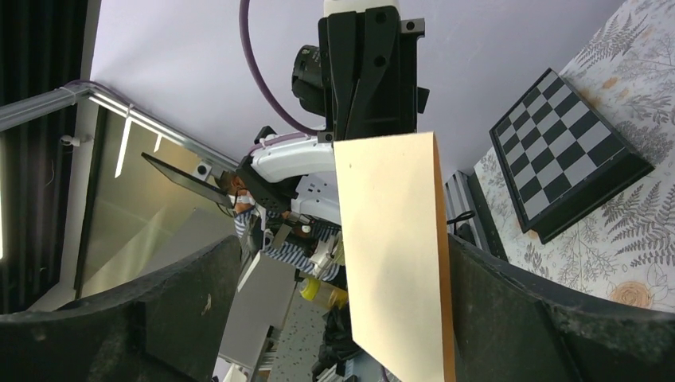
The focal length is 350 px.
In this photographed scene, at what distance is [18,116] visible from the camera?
689 mm

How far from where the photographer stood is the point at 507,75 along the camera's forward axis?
72.8 centimetres

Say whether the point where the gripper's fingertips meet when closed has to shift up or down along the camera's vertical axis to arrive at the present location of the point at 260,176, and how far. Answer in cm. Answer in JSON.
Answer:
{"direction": "up", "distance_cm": 4.8}

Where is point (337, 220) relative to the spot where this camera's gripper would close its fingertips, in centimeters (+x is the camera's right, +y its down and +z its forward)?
(-0.4, 2.4, 43.9)

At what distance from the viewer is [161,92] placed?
2.823ft

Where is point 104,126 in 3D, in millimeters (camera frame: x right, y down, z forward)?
(-1777, -512, 2566)

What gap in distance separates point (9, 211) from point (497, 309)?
3169mm

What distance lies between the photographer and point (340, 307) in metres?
0.949

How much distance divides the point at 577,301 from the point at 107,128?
10.269ft

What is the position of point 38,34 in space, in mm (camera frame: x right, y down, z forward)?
(-1621, -860, 1830)

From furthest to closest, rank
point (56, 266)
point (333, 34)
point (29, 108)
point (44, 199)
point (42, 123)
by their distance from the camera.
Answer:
point (56, 266)
point (44, 199)
point (42, 123)
point (29, 108)
point (333, 34)

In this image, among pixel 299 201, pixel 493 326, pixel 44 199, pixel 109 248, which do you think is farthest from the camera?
pixel 109 248

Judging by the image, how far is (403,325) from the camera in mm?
136

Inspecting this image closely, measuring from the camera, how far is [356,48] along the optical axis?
23.7 centimetres

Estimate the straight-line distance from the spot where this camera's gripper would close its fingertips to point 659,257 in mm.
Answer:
378

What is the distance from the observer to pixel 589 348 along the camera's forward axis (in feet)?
0.186

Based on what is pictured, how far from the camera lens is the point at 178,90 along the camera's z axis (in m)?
0.850

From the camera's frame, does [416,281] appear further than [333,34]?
No

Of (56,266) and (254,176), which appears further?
(56,266)

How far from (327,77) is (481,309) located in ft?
0.717

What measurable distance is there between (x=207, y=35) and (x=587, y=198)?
78.8 cm

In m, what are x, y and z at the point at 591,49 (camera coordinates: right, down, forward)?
(0.448, -0.259, 0.608)

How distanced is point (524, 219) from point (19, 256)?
339.3 cm

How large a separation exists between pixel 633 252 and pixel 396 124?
0.321 m

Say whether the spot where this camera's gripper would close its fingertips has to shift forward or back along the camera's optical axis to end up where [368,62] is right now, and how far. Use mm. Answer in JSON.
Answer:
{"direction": "forward", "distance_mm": 80}

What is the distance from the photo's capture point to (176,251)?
2.760 metres

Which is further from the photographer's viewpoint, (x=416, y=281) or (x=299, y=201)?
(x=299, y=201)
